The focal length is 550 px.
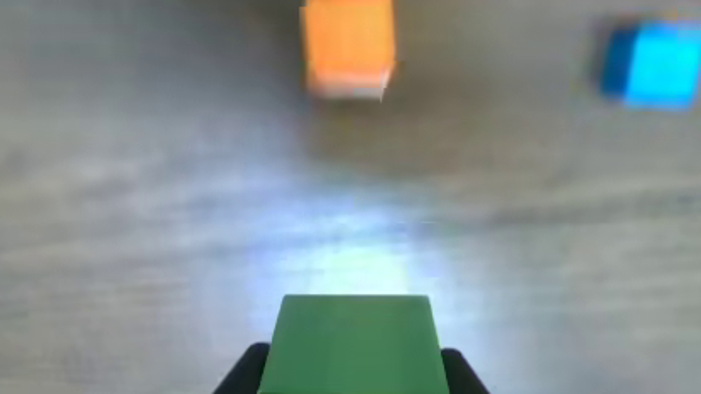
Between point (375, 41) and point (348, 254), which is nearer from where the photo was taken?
point (375, 41)

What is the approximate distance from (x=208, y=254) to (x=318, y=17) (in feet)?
0.426

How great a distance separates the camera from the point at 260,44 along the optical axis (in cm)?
24.6

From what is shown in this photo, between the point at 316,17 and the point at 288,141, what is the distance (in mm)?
75

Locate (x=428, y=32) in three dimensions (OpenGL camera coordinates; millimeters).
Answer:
(34, 71, -241)

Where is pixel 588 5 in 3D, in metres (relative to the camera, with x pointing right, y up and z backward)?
(0.101, 0.081, -0.236)

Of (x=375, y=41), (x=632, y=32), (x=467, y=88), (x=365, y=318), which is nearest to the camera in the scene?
(x=365, y=318)

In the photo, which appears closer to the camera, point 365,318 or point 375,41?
point 365,318

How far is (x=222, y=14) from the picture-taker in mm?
244

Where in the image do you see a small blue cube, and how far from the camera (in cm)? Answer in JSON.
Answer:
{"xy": [656, 63], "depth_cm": 21.4}

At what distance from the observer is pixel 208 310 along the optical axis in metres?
0.271

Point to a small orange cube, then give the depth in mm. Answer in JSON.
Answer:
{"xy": [352, 29], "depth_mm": 189}

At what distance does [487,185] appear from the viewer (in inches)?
9.95

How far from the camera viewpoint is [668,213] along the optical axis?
0.824 ft

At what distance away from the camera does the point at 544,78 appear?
243 millimetres

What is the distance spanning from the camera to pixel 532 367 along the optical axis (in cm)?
26.9

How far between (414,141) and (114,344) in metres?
0.180

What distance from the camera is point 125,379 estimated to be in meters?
0.280

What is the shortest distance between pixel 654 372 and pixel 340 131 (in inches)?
7.57

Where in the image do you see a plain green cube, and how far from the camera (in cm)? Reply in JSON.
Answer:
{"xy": [353, 364], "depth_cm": 8.1}
